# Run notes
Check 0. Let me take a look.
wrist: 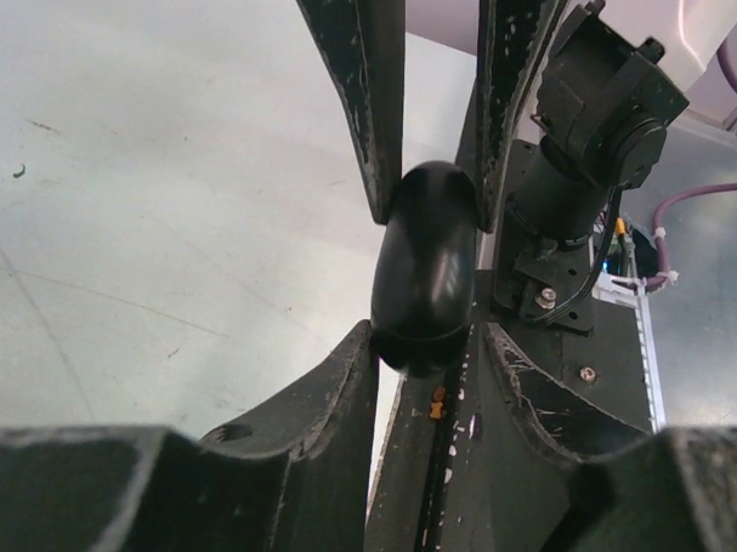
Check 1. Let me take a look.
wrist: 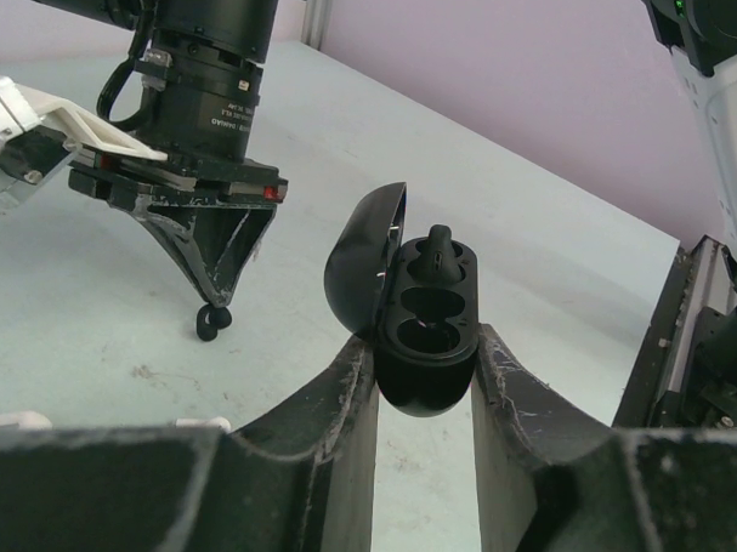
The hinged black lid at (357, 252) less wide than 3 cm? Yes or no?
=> yes
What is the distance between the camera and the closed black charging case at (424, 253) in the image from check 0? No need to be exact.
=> about 13 cm
